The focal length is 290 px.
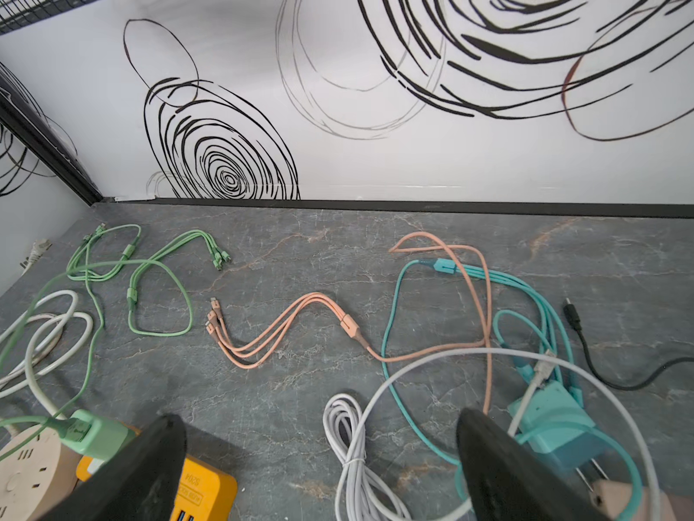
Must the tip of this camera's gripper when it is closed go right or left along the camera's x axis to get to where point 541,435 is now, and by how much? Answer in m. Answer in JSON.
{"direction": "right", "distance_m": 0.148}

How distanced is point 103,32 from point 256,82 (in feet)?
0.811

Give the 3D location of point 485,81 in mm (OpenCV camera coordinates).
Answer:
(148, -181, 329)

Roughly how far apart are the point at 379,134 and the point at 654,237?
31.5 cm

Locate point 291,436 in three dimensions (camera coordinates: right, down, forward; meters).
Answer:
(-0.054, 0.158, 0.277)

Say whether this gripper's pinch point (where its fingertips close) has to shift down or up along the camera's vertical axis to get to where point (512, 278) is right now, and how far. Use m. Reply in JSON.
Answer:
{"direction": "up", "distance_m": 0.032}

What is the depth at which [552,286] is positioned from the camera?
0.320 metres

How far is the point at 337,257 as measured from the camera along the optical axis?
39.7 centimetres

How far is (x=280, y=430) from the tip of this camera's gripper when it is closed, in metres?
0.222

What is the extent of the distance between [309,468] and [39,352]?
0.439 m

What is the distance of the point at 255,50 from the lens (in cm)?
36.3

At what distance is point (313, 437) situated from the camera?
0.274 meters

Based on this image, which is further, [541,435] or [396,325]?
[396,325]

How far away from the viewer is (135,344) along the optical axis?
37.4 centimetres

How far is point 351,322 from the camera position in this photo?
322 mm

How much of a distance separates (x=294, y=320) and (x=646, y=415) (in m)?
0.314

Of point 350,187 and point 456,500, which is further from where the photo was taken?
point 350,187

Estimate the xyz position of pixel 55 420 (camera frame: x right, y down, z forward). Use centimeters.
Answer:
(-25.6, 13.2, 23.2)

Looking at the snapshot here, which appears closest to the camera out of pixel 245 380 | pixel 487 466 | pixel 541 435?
pixel 487 466

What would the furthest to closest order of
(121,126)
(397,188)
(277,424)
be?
(121,126)
(397,188)
(277,424)

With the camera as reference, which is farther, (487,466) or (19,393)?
(19,393)

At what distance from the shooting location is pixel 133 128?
1.697 ft

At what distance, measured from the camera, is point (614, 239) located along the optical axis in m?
0.339

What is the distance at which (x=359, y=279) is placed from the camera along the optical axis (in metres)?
0.369

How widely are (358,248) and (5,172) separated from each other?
2.463 ft

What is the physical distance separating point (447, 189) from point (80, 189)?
82.5 centimetres

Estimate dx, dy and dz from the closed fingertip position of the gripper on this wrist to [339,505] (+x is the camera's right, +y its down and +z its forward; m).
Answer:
(0.003, 0.139, 0.148)
